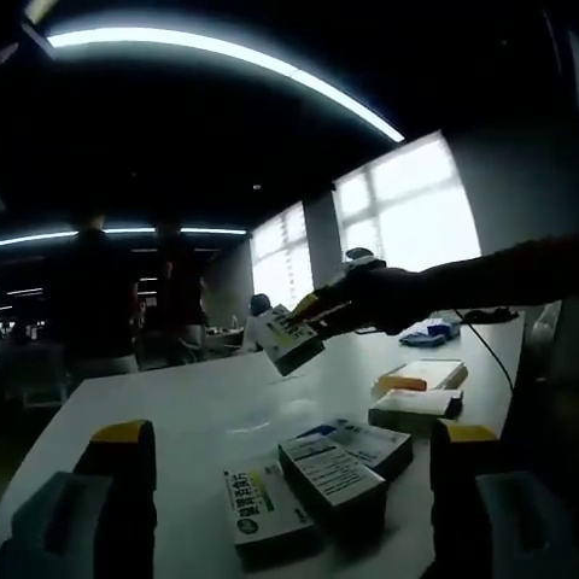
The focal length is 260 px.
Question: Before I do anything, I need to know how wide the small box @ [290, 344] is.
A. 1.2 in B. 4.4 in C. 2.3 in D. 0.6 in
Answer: C

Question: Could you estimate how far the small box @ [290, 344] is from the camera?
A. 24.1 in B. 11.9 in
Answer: B

